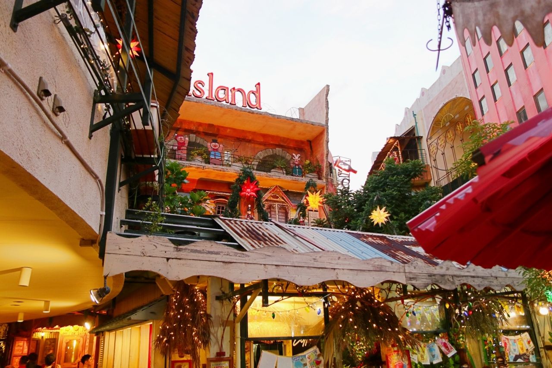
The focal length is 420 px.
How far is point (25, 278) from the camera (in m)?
6.922
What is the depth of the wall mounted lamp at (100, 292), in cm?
602.7
